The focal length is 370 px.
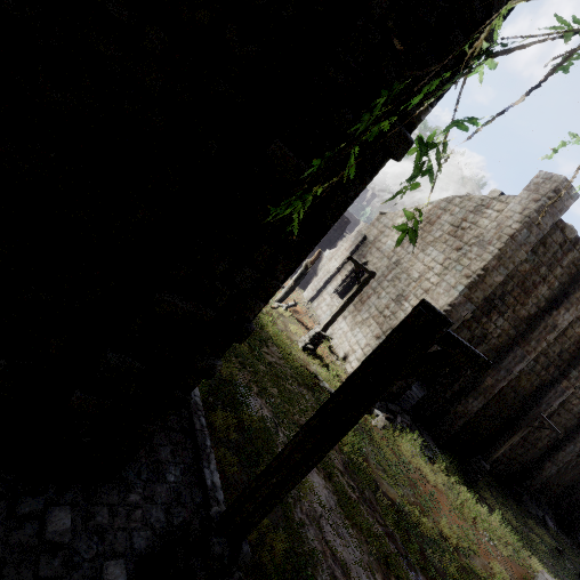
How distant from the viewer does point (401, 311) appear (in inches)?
702

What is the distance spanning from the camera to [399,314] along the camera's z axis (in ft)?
58.5

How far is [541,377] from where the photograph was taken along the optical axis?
19096 mm

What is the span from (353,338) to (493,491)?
10744 millimetres

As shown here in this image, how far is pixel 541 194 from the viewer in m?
14.1

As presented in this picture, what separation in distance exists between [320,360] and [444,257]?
7705mm

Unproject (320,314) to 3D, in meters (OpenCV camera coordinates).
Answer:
(1.99, 1.54, 23.60)

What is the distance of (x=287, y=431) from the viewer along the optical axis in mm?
10713

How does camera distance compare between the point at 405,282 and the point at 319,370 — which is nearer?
the point at 319,370

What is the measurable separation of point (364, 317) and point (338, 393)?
16.2 metres

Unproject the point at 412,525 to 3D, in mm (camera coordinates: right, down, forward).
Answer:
(3608, 6859, 11044)

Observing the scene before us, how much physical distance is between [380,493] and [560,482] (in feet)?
67.2

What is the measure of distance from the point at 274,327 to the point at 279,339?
1.11 meters

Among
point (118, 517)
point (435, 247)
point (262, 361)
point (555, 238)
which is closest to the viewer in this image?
point (118, 517)

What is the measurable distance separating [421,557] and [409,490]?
2615 millimetres

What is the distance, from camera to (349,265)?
23795 mm

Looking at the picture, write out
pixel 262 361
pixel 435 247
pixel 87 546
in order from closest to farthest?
pixel 87 546, pixel 262 361, pixel 435 247

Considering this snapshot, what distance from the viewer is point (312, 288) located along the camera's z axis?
25.5 m

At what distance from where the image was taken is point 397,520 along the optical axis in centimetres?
1085

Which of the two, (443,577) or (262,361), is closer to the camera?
(443,577)

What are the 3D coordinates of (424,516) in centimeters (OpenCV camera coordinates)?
(428, 716, 1196)

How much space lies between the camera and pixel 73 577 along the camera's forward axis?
14.4 feet

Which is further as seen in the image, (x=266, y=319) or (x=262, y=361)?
(x=266, y=319)
